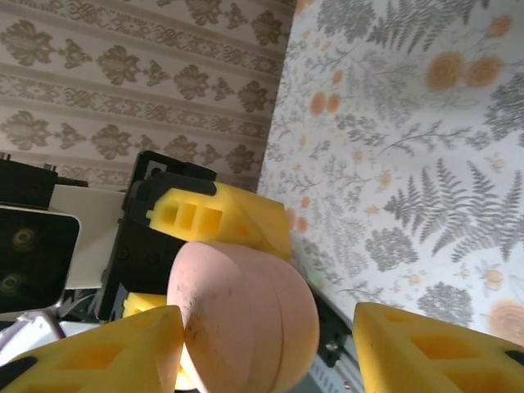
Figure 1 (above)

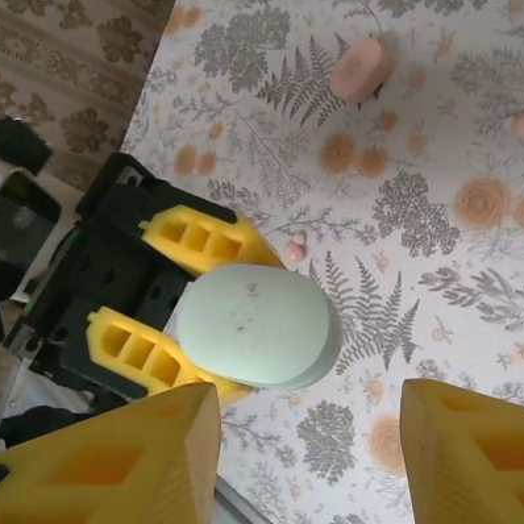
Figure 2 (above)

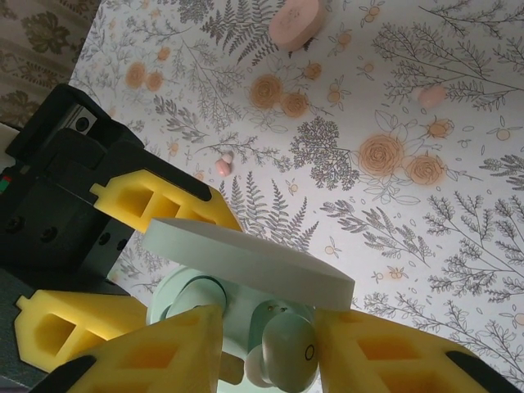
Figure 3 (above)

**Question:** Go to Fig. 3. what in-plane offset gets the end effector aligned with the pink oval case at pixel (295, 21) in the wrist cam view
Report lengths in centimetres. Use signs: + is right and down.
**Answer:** (+3.3, -9.7)

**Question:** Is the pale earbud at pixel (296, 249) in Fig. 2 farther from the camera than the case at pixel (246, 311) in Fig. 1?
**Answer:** Yes

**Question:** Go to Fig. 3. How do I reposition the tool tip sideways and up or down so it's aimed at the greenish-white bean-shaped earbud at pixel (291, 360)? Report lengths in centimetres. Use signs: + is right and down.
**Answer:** (+0.6, +0.1)

